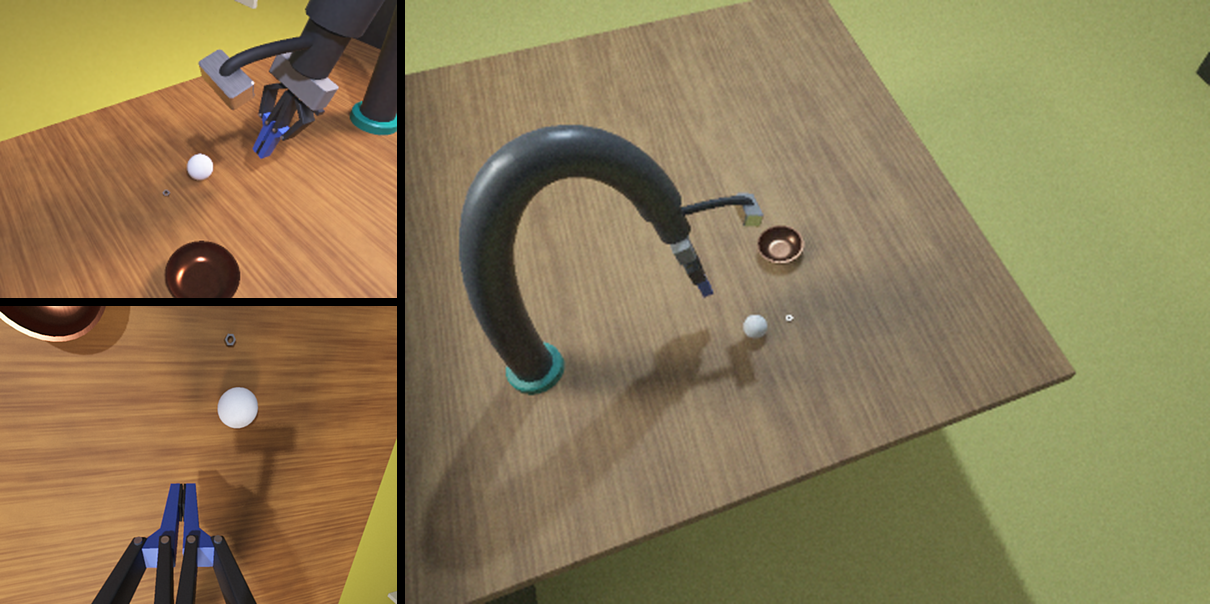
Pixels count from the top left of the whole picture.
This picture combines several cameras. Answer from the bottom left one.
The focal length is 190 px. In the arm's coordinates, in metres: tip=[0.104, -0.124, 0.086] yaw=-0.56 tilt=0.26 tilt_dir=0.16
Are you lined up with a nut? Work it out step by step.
Nut: pixel (231, 337)
Where the gripper would land: (174, 460)
Offset right in the image ≈ 0.061 m
Offset up in the image ≈ 0.127 m
Image right, in the arm's axes = (cos(yaw), sin(yaw)) = (cos(-0.56), sin(-0.56)) = (0.847, -0.531)
Image up, in the arm's axes = (-sin(yaw), cos(yaw)) = (0.531, 0.847)
Move = offset right · image right + offset up · image up = 0.061 · (0.847, -0.531) + 0.127 · (0.531, 0.847) = (0.119, 0.075) m
New position = tip + move = (0.104, -0.124) + (0.119, 0.075) = (0.223, -0.049) m
Distance to move = √(0.119² + 0.075²) = 0.141 m
Lined up (within 0.02 m)? 0.141 ≥ 0.02, so no
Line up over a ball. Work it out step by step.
Ball: pixel (238, 407)
Where the gripper would land: (174, 460)
Offset right in the image ≈ 0.057 m
Offset up in the image ≈ 0.064 m
Image right, in the arm's axes = (cos(yaw), sin(yaw)) = (cos(-0.56), sin(-0.56)) = (0.847, -0.531)
Image up, in the arm's axes = (-sin(yaw), cos(yaw)) = (0.531, 0.847)
Move = offset right · image right + offset up · image up = 0.057 · (0.847, -0.531) + 0.064 · (0.531, 0.847) = (0.082, 0.024) m
New position = tip + move = (0.104, -0.124) + (0.082, 0.024) = (0.186, -0.100) m
Distance to move = √(0.082² + 0.024²) = 0.085 m
Lined up before moving (within 0.02 m)? 0.085 ≥ 0.02, so no
